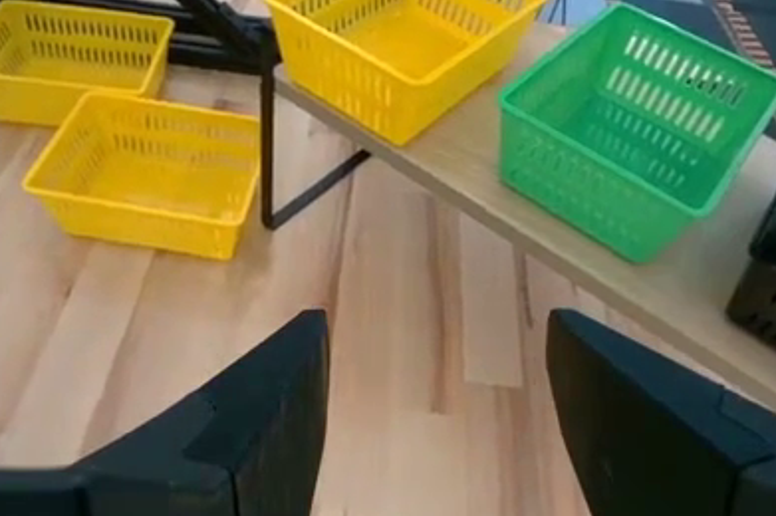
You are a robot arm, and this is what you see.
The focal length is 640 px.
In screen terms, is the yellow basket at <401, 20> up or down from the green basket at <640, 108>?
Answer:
up
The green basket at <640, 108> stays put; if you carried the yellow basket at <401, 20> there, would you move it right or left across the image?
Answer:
right
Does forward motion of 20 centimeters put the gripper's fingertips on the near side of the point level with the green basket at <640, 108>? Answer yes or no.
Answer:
yes
